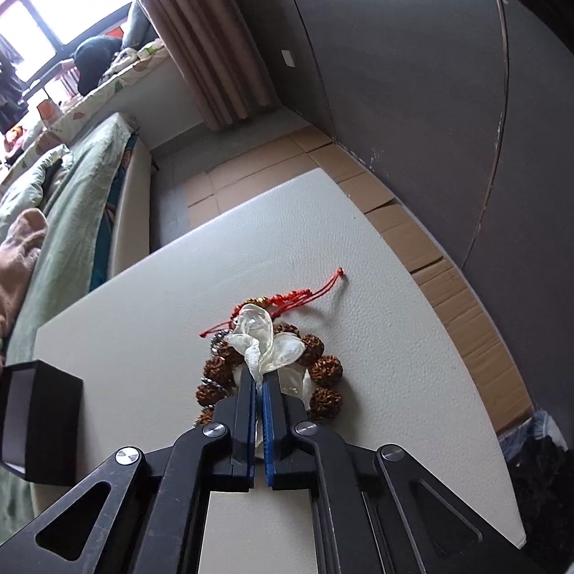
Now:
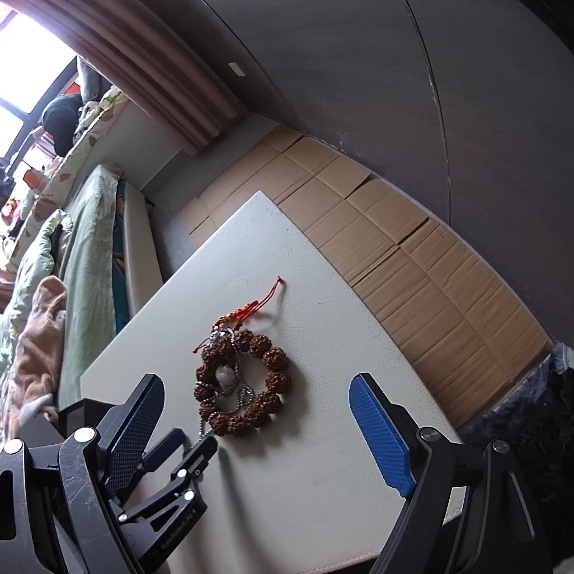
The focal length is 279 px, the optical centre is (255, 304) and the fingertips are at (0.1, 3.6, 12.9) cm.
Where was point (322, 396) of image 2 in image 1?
[377, 430]
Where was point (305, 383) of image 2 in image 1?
[358, 409]
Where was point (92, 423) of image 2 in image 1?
[43, 394]
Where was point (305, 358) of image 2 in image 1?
[363, 378]
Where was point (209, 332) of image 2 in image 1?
[229, 315]
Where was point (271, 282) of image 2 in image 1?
[328, 273]
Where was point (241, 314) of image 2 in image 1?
[281, 302]
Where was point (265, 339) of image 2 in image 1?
[319, 342]
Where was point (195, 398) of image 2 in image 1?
[197, 401]
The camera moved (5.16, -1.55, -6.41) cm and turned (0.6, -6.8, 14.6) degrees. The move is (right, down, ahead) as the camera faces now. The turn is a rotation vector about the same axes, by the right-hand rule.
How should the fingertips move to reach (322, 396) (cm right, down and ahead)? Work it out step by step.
Match in image 1: (377, 430)
Lens distortion: too large to triangulate
Depth by eye: about 18.8 cm
Right of the camera: about 4.8 cm
Down from the camera: about 6.6 cm
From the fingertips = (right, down, depth) - fingertips = (4.8, 6.6, 18.8) - (0.1, 3.6, 12.9) = (4.7, 3.0, 5.9) cm
Between the fingers? no
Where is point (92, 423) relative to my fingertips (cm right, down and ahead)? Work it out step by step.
Match in image 1: (43, 394)
Lens distortion: too large to triangulate
Depth by eye: about 26.8 cm
Right of the camera: about -19.2 cm
Down from the camera: about 14.1 cm
From the fingertips = (right, down, depth) - fingertips = (-19.2, 14.1, 26.8) - (0.1, 3.6, 12.9) = (-19.3, 10.5, 13.9) cm
Between the fingers? no
